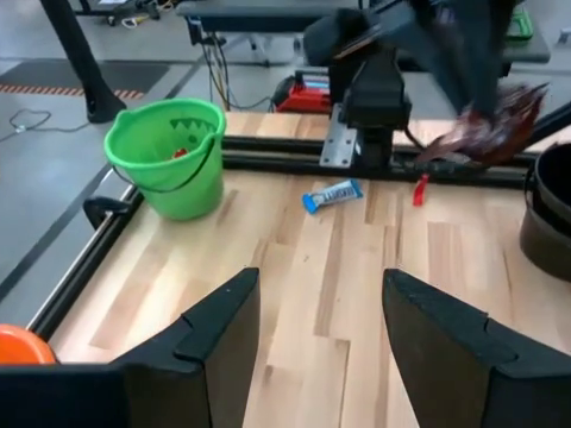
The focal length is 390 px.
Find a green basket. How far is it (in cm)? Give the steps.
Position in the image: (171, 125)
Edges: (165, 101), (165, 216)
Apparent size = 216 - 101 = 115 px
Real size ~ 17.8 cm
Distance = focal length * real size / apparent size = 390 * 17.8 / 115 = 60.4 cm
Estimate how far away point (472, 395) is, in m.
0.06
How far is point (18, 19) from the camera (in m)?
3.97
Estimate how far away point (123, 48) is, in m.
3.33
